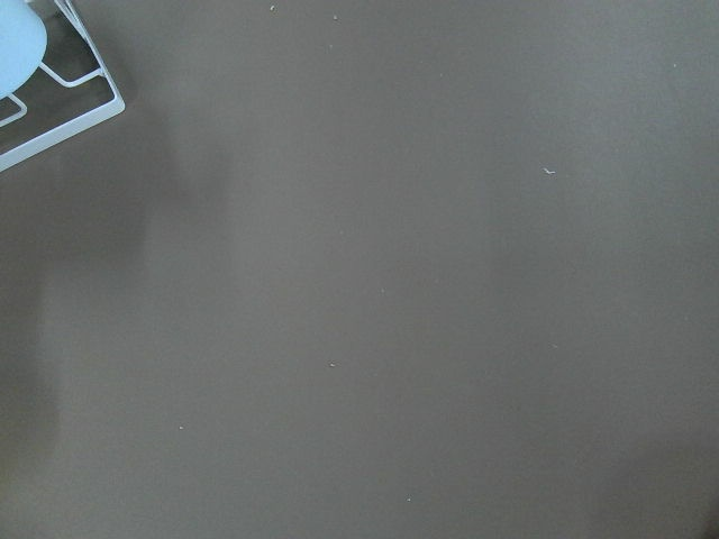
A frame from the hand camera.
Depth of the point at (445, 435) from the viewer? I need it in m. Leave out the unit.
0.327

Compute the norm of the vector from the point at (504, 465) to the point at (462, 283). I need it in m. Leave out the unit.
0.117

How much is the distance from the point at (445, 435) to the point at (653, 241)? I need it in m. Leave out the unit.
0.192

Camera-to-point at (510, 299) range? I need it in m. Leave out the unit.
0.344

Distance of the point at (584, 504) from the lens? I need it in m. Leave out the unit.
0.322

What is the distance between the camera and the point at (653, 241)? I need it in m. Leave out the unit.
0.354

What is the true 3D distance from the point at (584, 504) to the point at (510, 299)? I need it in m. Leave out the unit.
0.134

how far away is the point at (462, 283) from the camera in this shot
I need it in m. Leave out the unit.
0.345

